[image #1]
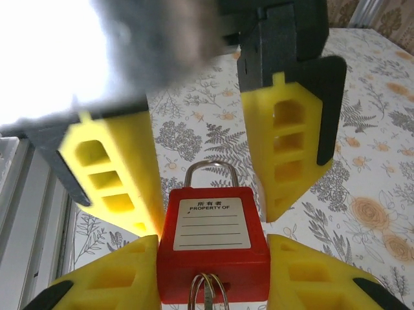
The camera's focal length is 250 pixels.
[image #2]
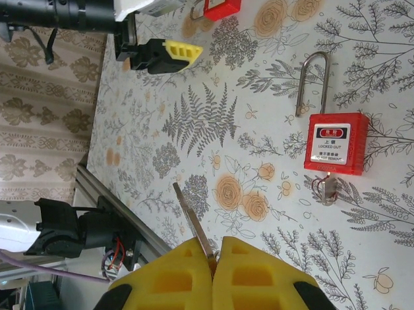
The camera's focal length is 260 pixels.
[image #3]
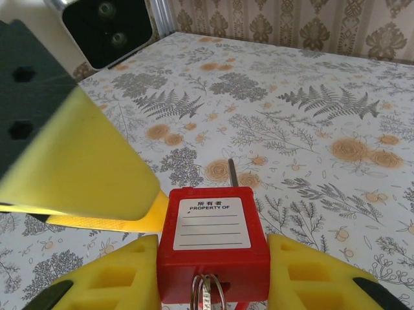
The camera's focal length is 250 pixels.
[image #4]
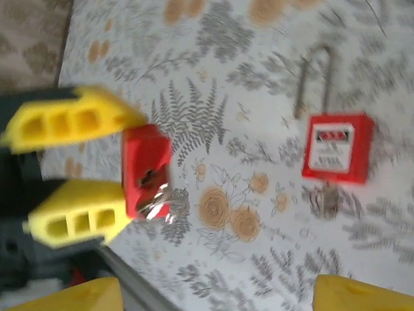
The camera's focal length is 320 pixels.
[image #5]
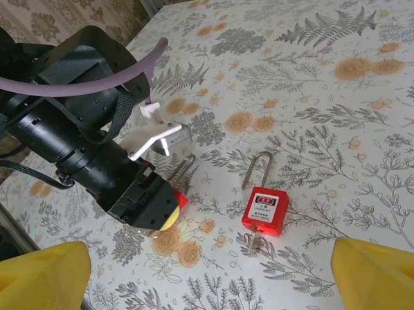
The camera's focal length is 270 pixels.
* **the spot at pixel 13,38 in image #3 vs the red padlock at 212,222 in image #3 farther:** The red padlock at 212,222 in image #3.
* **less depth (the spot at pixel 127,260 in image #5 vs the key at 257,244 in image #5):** The key at 257,244 in image #5.
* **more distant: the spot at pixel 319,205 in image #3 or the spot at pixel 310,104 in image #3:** The spot at pixel 310,104 in image #3.
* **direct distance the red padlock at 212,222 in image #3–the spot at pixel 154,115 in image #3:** 400 millimeters.
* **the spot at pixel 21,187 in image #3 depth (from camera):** 57 millimeters.
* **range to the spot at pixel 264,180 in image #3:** 319 millimeters.
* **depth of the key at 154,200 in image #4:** 148 millimeters.
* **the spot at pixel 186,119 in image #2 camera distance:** 366 millimeters.
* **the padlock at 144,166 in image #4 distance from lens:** 143 millimeters.
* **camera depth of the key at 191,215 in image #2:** 93 millimeters.
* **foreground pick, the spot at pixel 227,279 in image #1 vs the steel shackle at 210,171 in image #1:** The spot at pixel 227,279 in image #1.
